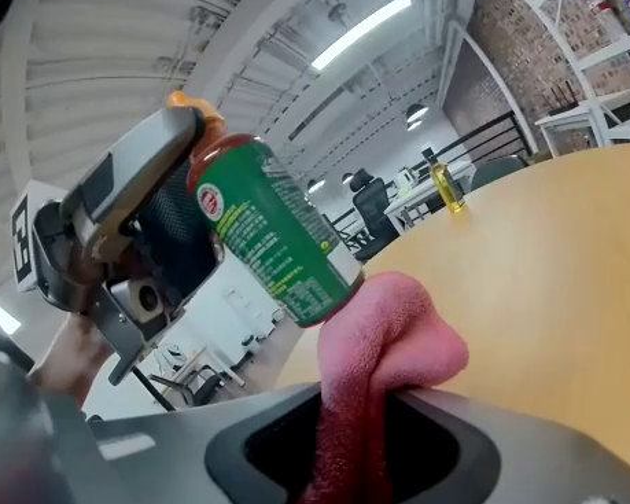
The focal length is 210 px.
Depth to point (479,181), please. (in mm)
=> 701 mm.
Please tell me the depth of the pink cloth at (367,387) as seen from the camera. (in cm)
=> 7.9 cm.
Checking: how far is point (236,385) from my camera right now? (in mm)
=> 2603 mm.
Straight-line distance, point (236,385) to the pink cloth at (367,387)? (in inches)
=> 130.9 in.
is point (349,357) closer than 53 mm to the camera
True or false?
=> False.
